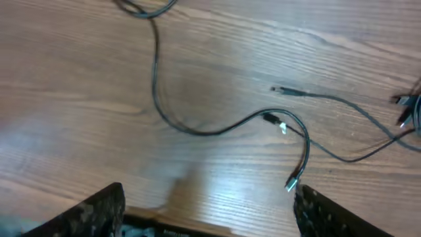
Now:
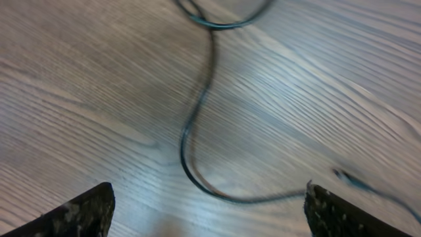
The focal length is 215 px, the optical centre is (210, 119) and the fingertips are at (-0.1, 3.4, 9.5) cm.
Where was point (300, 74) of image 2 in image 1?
[223, 27]
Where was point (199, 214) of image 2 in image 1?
[190, 153]
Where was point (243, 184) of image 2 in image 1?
[212, 121]
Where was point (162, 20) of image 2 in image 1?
[117, 23]
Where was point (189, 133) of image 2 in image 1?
[162, 95]
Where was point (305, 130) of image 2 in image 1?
[242, 66]
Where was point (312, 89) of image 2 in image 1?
[235, 34]
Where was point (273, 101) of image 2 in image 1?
[210, 53]
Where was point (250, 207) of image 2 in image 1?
[223, 135]
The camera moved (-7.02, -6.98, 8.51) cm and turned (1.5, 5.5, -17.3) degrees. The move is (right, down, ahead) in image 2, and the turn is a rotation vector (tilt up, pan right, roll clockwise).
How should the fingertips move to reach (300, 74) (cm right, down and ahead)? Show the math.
In image 1: (223, 27)
Lens distortion: small
With the camera's turn undone = (223, 27) rotated by (-1.5, -5.5, 17.3) degrees = (228, 39)
Shift in x = 228 − 300 = -72 px
Pixels from centre = 228 − 210 = 18 px
Depth = (focal length × move right − pixels from centre × move ahead) ÷ shift = (215 × (-7.02) − 18 × 8.51) ÷ (-72) = (-1509.3 − 153.18) ÷ (-72) = -1662.48 ÷ (-72) = 23.1 cm
Right of the camera = (x − centre x) × depth ÷ focal length = (300 − 210) × 23.1 ÷ 215 = 9.7 cm
Down from the camera = (y − centre y) × depth ÷ focal length = (74 − 119) × 23.1 ÷ 215 = -4.8 cm
From the fingertips = (right, down, depth) − fingertips = (9.7, -4.8, 23.1) − (-0.1, 3.4, 9.5) = (9.8, -8.2, 13.6) cm
Is that point where the fingertips would close? no
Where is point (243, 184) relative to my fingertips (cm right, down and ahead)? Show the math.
In image 1: (212, 121)
Lens distortion: small
With the camera's turn undone = (212, 121) rotated by (-1.5, -5.5, 17.3) degrees = (190, 124)
Shift in y = 124 − 184 = -60 px
Pixels from centre = 124 − 119 = 5 px
Depth = (focal length × move down − pixels from centre × move ahead) ÷ shift = (215 × (-6.98) − 5 × 8.51) ÷ (-60) = (-1500.7 − 42.55) ÷ (-60) = -1543.25 ÷ (-60) = 25.7 cm
Right of the camera = (x − centre x) × depth ÷ focal length = (243 − 210) × 25.7 ÷ 215 = 3.9 cm
Down from the camera = (y − centre y) × depth ÷ focal length = (184 − 119) × 25.7 ÷ 215 = 7.8 cm
From the fingertips = (right, down, depth) − fingertips = (3.9, 7.8, 25.7) − (-0.1, 3.4, 9.5) = (4.0, 4.4, 16.2) cm
Is that point where the fingertips would close? no
